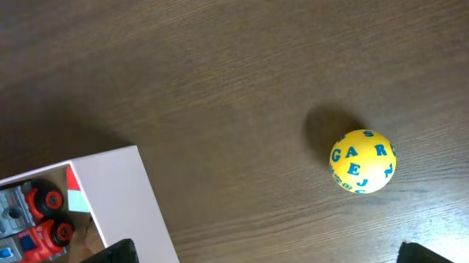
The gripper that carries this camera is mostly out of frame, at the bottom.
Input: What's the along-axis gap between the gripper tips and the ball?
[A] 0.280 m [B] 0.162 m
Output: B
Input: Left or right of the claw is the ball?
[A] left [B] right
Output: B
